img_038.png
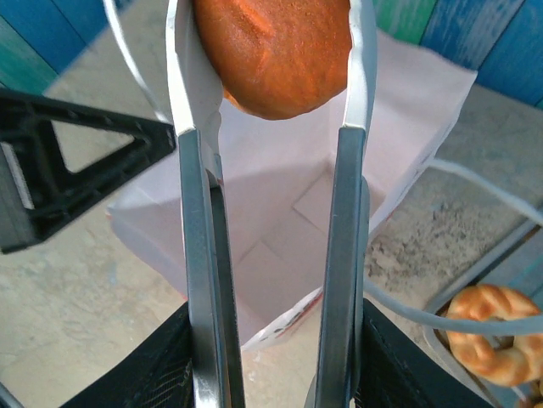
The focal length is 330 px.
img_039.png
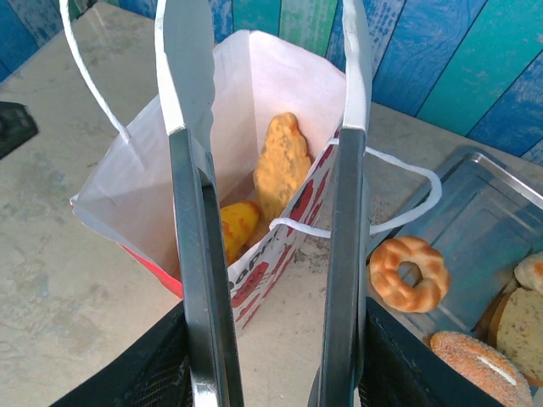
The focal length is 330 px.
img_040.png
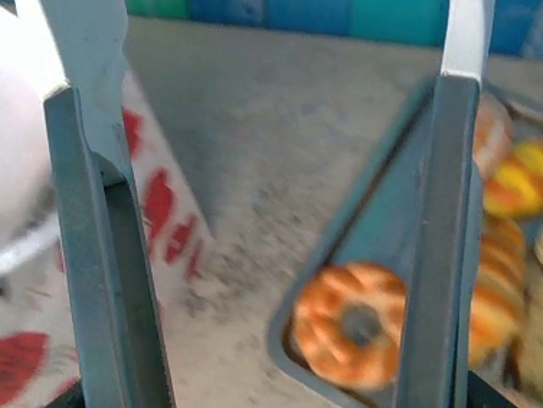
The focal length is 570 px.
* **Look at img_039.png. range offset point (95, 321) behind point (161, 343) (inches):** 14.2
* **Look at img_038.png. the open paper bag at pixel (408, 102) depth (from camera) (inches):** 9.5
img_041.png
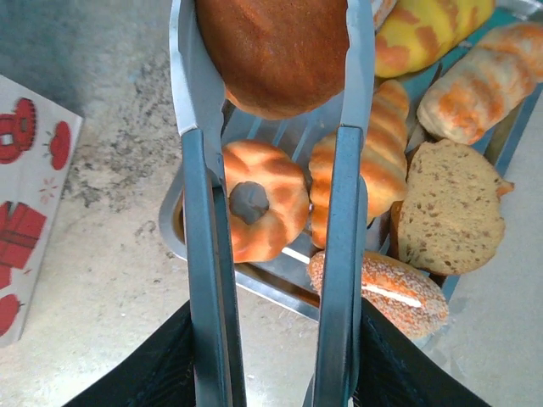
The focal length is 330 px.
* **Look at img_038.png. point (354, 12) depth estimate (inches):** 3.8
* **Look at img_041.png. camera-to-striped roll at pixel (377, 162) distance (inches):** 9.8
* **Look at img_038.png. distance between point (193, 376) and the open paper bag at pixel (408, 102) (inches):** 9.1
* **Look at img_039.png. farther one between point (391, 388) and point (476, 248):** point (476, 248)
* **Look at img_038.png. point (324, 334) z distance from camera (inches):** 3.0
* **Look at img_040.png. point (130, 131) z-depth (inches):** 13.4
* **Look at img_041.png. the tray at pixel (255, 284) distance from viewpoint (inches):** 11.3
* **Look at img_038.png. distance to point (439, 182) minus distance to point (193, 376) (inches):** 14.6
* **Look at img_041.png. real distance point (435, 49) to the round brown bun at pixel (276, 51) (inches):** 8.5
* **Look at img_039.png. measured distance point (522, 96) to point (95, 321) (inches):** 26.9
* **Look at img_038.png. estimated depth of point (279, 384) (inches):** 15.2
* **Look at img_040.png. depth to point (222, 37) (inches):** 25.4
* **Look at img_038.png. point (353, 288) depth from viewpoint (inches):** 3.1
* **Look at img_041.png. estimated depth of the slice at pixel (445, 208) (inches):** 10.6
